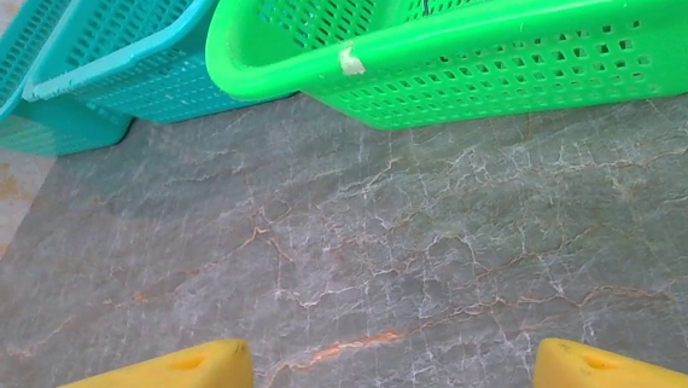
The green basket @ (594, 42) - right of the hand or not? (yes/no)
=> Yes.
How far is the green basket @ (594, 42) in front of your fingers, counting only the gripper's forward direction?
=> 0.089 metres.
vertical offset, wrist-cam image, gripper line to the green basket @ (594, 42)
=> Up: 0.047 metres.
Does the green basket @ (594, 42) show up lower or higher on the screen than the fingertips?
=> Higher.
